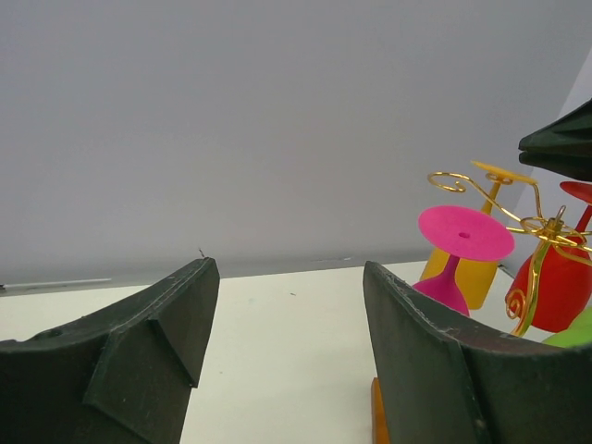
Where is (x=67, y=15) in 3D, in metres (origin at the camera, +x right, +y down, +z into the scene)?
(-0.309, -0.279, 0.475)

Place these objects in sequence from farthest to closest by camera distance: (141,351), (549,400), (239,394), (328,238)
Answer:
(328,238), (239,394), (141,351), (549,400)

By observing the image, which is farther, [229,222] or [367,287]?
[229,222]

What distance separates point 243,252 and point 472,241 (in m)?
0.548

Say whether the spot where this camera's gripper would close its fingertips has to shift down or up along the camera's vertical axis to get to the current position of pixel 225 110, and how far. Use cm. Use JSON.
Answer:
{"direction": "up", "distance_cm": 20.9}

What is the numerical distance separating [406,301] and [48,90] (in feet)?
1.987

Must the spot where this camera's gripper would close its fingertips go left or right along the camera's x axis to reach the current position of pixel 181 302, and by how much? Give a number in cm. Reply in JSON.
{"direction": "left", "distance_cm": 3.0}

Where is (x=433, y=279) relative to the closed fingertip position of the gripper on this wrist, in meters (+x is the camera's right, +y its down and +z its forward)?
(0.129, 0.034, 0.186)

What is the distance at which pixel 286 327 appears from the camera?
63.1 cm

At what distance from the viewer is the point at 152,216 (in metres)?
0.661

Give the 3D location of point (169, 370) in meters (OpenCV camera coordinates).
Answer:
(-0.035, 0.039, 0.098)

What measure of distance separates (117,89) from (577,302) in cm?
67.2

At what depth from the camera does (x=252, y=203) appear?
0.717 meters

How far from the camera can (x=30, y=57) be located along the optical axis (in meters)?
0.486

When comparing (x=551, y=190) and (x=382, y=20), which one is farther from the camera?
(x=551, y=190)

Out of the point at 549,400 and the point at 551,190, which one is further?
the point at 551,190

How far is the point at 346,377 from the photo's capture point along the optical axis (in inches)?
21.68

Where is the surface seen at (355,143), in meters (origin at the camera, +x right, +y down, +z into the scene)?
(0.111, -0.163, 0.722)

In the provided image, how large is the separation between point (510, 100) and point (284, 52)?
531mm

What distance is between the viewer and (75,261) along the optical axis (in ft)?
2.150

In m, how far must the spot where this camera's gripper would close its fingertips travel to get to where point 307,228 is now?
0.643

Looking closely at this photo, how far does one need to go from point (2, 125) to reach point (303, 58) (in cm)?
46.3

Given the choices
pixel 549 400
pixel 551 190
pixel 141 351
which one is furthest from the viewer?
pixel 551 190

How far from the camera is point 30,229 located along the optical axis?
601 mm

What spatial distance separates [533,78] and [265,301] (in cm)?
74.5

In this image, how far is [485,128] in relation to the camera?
81.0 centimetres

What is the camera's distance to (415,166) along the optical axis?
801 millimetres
